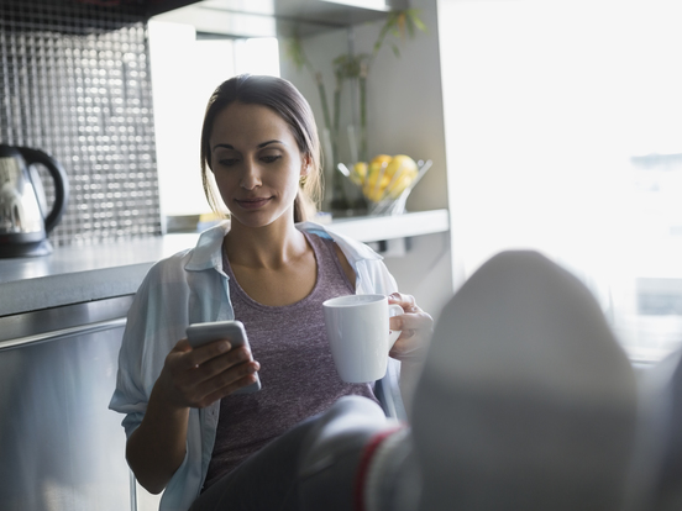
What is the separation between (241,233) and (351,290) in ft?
0.62

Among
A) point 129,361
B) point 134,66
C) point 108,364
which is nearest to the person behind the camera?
point 129,361

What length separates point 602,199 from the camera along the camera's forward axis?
2.00 m

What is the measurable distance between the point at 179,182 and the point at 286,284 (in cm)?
111

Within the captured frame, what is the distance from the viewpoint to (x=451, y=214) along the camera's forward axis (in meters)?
2.10

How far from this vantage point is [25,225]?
4.99ft

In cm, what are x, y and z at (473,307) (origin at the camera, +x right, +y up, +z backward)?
(9, -3, -48)

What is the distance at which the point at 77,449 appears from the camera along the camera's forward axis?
124 centimetres

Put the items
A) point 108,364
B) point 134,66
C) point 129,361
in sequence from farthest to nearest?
point 134,66, point 108,364, point 129,361

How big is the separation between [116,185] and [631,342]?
5.47ft

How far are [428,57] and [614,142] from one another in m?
0.58

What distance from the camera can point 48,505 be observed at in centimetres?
121

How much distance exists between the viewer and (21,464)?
3.84 feet

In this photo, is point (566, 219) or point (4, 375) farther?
point (566, 219)

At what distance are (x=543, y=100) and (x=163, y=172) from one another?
1103 mm

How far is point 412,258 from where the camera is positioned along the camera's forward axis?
2.15 metres

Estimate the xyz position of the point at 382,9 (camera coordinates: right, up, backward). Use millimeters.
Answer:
(118, 704, -2074)

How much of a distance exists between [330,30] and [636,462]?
210cm

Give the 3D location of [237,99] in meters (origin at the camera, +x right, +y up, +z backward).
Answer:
(-0.15, 0.22, -1.04)

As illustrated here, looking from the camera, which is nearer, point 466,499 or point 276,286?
point 466,499

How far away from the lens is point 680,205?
1.87 meters

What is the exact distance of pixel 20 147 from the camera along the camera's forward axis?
153 cm

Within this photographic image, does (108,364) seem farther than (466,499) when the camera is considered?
Yes
